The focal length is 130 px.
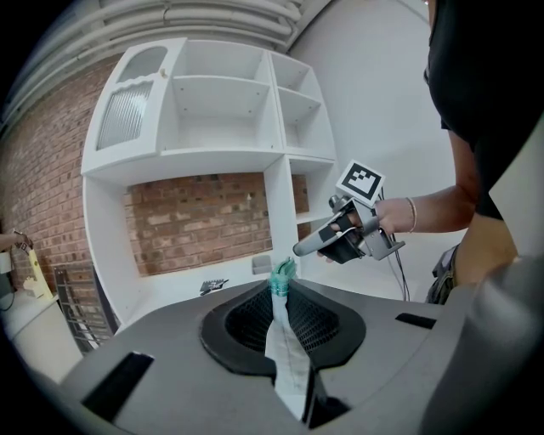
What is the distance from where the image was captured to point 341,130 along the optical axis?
0.680 metres

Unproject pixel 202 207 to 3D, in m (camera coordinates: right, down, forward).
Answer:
(-0.369, -0.046, 0.593)

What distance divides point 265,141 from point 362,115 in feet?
1.929

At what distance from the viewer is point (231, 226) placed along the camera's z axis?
66.4 cm

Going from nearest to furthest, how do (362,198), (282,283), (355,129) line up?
(282,283)
(362,198)
(355,129)

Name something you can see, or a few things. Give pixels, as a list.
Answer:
- teal zipper pouch (286, 348)

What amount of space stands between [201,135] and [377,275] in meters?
0.997

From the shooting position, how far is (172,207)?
20.63 inches

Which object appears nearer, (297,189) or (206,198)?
(206,198)

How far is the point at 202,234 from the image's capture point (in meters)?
0.597

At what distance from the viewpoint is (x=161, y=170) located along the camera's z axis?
35.8 centimetres

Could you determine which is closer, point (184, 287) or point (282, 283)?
point (282, 283)

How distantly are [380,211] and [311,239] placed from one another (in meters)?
0.121

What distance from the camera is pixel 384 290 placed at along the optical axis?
12.91 inches

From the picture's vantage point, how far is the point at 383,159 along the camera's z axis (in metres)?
0.514

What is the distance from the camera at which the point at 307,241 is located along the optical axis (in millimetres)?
206

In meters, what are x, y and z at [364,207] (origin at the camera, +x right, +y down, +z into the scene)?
(0.126, -0.013, 0.164)

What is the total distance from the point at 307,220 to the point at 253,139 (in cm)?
50.7
